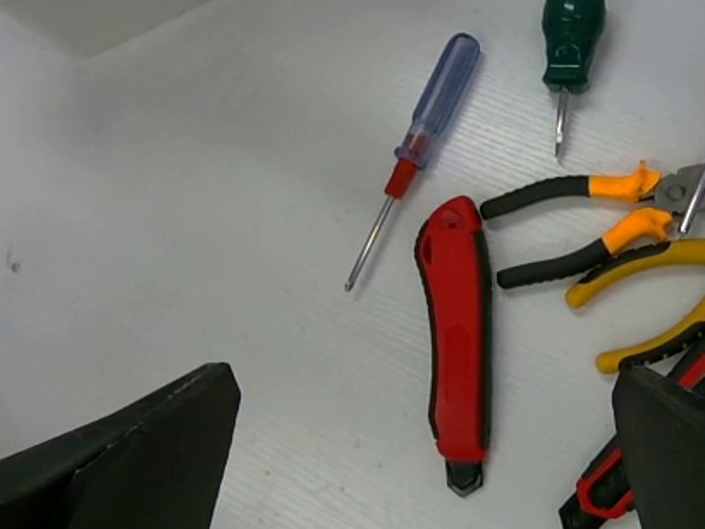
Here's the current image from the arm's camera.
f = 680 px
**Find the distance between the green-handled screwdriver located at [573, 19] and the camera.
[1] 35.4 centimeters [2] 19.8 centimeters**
1

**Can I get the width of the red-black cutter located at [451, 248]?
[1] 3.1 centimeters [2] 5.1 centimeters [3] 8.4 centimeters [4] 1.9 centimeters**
1

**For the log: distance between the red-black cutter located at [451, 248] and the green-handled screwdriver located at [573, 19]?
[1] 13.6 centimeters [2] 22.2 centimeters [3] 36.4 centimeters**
1

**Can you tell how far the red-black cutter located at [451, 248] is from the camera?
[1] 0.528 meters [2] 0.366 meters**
2

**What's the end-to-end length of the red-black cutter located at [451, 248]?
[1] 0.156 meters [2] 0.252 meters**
1

